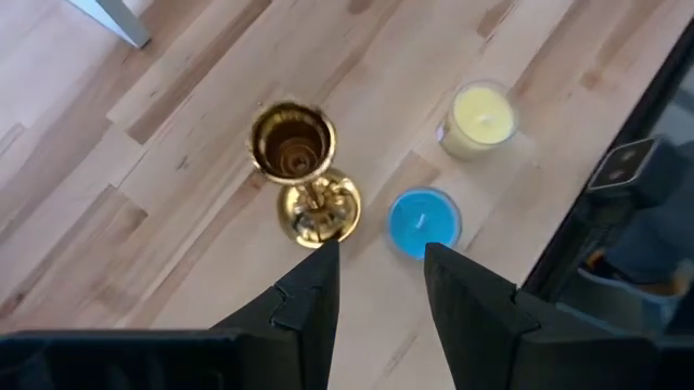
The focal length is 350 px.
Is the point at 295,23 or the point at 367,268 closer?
the point at 367,268

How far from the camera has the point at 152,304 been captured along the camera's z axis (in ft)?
0.889

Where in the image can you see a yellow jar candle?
(477, 117)

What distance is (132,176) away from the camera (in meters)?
0.289

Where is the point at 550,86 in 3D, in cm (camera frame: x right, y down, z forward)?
(17.7, -9.8, 30.7)

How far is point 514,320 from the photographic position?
0.198 ft

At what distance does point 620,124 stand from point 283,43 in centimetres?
30.3

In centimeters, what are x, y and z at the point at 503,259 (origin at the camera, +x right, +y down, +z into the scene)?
(12.3, 4.9, 27.9)

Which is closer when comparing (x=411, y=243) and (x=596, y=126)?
(x=411, y=243)

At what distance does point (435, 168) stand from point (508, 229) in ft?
0.250

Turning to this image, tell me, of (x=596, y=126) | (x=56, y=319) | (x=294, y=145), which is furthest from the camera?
(x=596, y=126)

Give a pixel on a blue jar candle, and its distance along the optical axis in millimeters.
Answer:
(422, 221), 248 millimeters

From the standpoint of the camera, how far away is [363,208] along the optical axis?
0.286 m

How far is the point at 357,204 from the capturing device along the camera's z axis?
283 millimetres

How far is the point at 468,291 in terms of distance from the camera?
72mm

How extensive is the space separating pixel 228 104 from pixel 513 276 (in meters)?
0.275

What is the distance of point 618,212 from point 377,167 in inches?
6.96

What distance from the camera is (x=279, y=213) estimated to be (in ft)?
0.920

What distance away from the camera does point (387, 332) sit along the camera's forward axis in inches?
10.58
